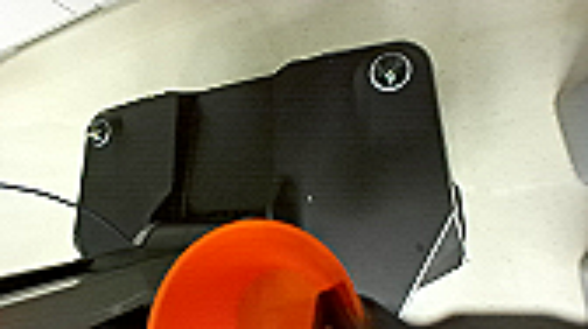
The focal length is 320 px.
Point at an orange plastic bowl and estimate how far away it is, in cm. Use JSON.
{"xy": [246, 278], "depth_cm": 16.4}
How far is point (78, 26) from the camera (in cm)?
108.3
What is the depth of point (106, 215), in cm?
58.2
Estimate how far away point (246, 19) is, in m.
0.852
